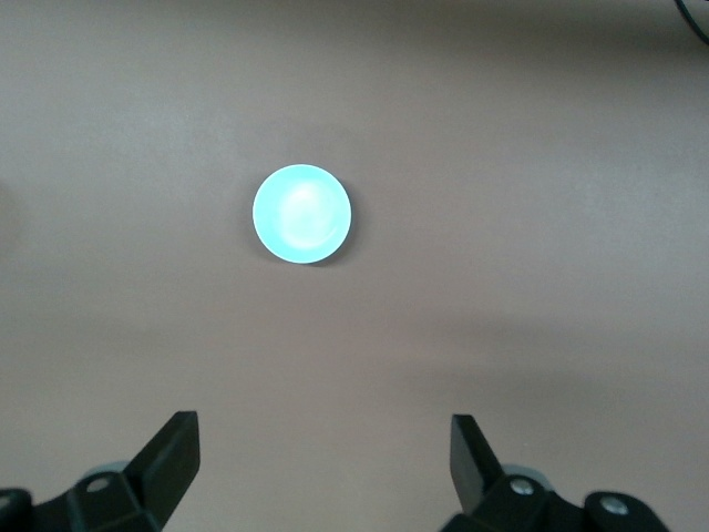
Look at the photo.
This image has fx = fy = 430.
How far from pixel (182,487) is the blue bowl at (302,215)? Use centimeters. approx. 44.8 cm
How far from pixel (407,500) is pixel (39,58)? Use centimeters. approx. 77.7 cm
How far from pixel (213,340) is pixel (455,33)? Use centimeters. approx. 51.6 cm
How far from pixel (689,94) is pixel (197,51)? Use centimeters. approx. 63.7 cm
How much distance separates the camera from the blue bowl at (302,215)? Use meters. approx. 0.562 m
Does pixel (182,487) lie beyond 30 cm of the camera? no
